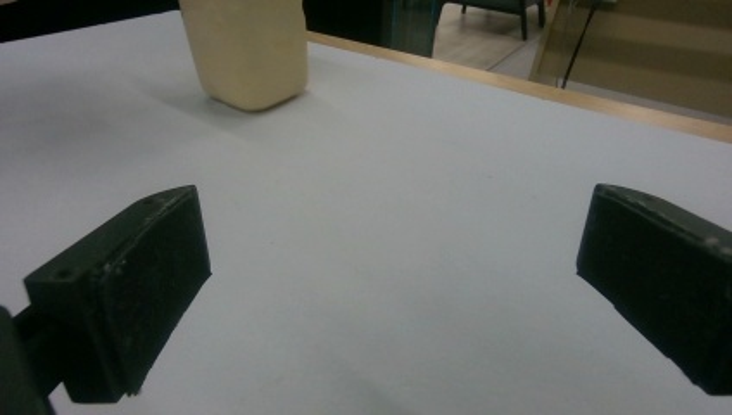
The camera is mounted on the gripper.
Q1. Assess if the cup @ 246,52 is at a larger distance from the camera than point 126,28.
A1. no

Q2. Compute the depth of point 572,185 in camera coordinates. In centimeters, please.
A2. 26.1 cm

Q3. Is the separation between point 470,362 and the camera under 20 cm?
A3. yes

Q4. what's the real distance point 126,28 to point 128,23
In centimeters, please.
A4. 3.0 cm

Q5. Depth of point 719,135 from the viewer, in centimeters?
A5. 36.4 cm

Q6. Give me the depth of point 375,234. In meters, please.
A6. 0.221 m

